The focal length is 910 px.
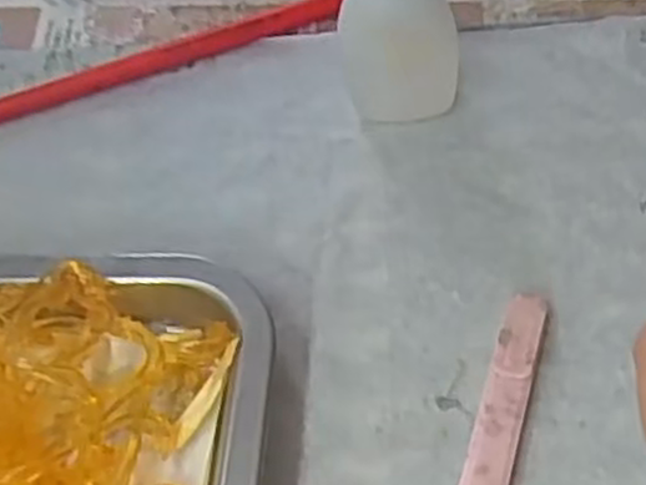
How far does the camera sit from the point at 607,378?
301 mm

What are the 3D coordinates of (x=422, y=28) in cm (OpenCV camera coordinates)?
(3.7, -7.8, 33.9)

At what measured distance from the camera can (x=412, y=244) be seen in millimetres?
341

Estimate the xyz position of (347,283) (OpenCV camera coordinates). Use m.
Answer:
(0.010, 0.015, 0.337)

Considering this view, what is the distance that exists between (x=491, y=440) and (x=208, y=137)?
6.97 inches

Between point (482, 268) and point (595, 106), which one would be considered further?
point (595, 106)

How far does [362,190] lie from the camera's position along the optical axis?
1.169 feet

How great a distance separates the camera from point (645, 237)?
12.98 inches

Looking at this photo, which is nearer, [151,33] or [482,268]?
[482,268]

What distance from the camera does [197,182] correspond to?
0.377 metres

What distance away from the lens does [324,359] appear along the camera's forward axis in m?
0.322

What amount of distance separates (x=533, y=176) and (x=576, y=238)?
0.033 metres

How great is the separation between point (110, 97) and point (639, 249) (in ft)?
0.732

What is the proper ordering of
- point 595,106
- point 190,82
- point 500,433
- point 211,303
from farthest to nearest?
point 190,82, point 595,106, point 211,303, point 500,433

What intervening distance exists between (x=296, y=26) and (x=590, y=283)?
6.88 inches

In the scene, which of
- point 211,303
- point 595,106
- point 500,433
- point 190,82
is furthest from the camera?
point 190,82

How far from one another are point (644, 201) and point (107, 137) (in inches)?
8.44

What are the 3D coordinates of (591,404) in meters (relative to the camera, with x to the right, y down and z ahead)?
(0.091, 0.055, 0.297)

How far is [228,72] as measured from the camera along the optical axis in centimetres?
40.2

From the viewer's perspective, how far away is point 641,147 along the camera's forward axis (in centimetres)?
35.2

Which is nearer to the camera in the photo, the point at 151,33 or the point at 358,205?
the point at 358,205

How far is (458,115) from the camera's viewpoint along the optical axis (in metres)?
0.373

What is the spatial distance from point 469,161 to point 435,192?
0.020 m
